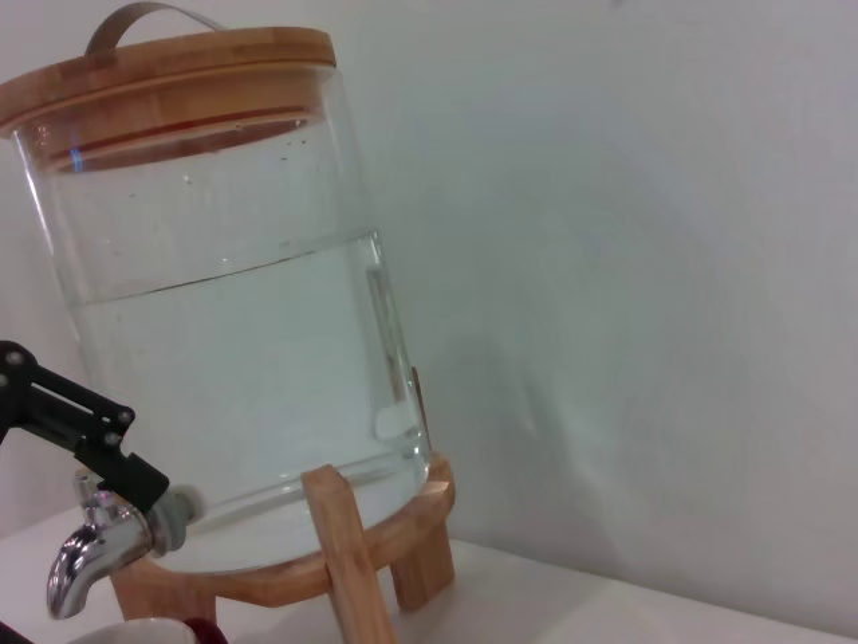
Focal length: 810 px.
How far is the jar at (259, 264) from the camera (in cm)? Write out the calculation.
Actual size ≈ 13.7 cm
Opposite edges: (77, 330), (371, 225)
Size in the image = √((371 − 77)² + (330 − 225)²) = 312 px
Depth = focal length × actual size ÷ size in the image = 810 × 13.7 ÷ 312 = 35.6 cm
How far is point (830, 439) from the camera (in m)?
0.374
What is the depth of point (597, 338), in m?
0.447
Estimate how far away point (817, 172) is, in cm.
34.5
